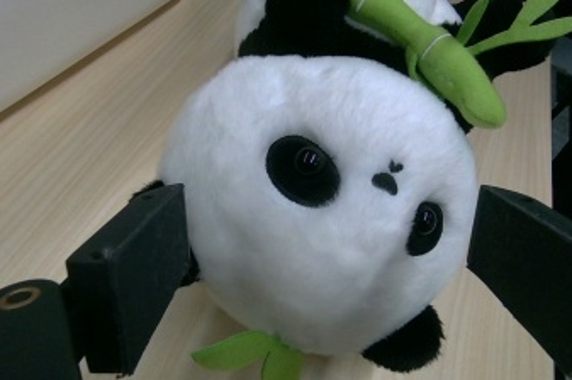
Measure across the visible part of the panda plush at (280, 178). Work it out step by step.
Physical size: about 11.0 cm
Opposite edges: (158, 178), (476, 178)
Size in the image = 476 - 158 = 318 px
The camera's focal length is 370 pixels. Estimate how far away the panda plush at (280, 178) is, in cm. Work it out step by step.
Distance from the camera = focal length * physical size / size in the image = 370 * 11.0 / 318 = 12.8 cm
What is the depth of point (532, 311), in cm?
7.1
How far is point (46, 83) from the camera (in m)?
0.250
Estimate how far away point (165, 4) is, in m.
0.307
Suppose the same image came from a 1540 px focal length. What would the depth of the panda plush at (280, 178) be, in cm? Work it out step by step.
Distance from the camera = focal length * physical size / size in the image = 1540 * 11.0 / 318 = 53.3 cm
